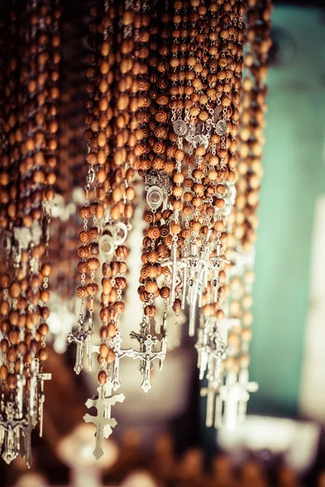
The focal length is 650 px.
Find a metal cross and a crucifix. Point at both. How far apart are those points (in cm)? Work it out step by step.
Metal cross: pixel (36, 394), depth ~ 37.5 cm
Crucifix: pixel (102, 415), depth ~ 36.2 cm
Offset across the image ~ 4.0 cm
Depth offset = 37.5 - 36.2 = 1.3 cm
Distance = sqrt(offset across the image**2 + depth offset**2) = sqrt(4.0**2 + 1.3**2) = 4.2 cm
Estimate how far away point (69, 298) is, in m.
0.458
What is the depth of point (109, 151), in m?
0.346
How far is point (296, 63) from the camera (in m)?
0.486
